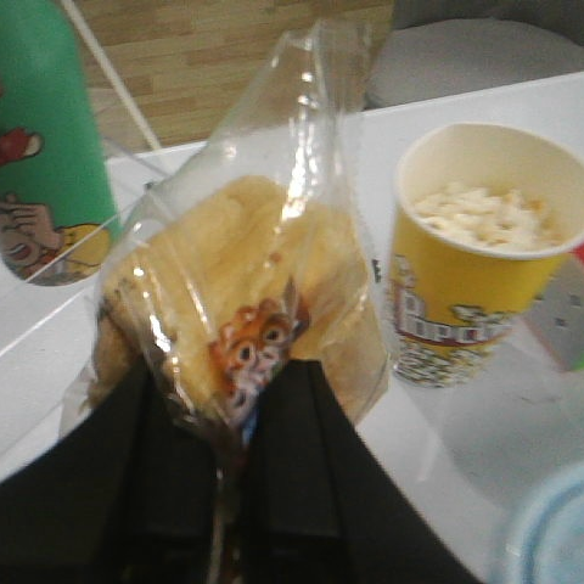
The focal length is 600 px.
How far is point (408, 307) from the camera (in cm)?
40.6
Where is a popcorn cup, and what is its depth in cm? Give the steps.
Position in the image: (458, 292)
Opposite edges: (393, 322), (544, 139)
Span in pixels = √((544 − 393)² + (322 − 139)²) = 237 px
Physical span ≈ 15.4 cm
Distance = focal length × physical span / span in pixels = 600 × 15.4 / 237 = 39.0 cm
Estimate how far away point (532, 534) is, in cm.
22.3
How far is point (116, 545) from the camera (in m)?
0.070
